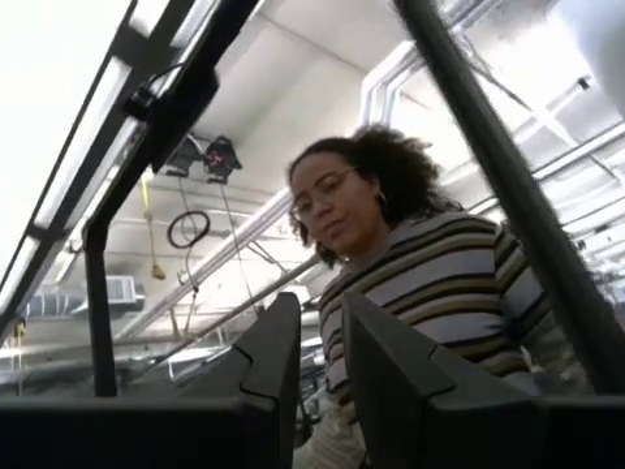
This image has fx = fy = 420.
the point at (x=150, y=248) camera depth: 3632 millimetres.
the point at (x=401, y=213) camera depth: 882 millimetres.
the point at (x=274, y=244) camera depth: 4166 millimetres.
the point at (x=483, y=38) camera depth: 2913 millimetres.
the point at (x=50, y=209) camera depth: 1873 millimetres.
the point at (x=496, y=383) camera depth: 64 millimetres.
